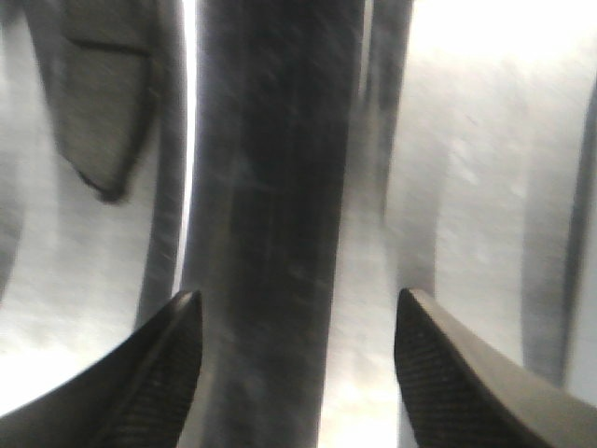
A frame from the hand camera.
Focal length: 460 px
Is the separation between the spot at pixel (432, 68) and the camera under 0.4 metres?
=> yep
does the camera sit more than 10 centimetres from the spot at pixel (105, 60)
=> yep
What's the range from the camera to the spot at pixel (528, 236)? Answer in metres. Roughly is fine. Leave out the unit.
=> 0.20
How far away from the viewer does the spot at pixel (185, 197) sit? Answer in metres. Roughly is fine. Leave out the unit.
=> 0.21
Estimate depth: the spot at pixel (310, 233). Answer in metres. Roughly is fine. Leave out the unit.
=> 0.20
